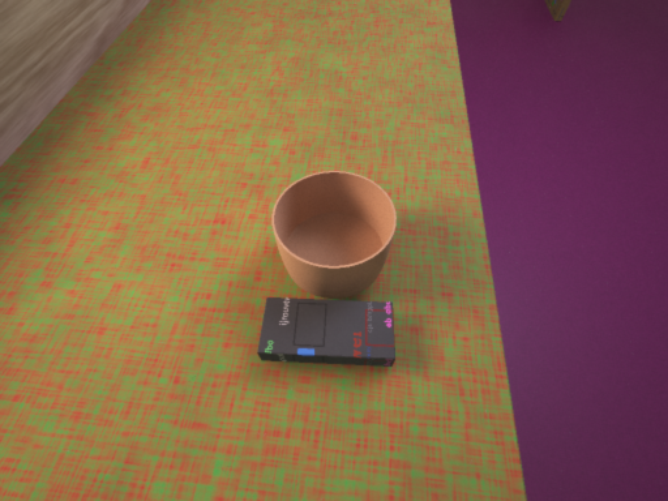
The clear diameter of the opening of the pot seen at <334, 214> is 12 centimeters.
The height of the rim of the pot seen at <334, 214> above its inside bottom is 6 centimeters.
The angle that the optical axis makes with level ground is 56 deg.
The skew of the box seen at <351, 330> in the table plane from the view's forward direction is 87 deg.
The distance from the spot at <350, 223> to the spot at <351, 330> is 14 centimeters.
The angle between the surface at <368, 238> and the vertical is 90 deg.
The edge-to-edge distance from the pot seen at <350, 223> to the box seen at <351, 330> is 1 centimeter.
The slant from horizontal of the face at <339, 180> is 89 deg.
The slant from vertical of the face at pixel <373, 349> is 90 deg.
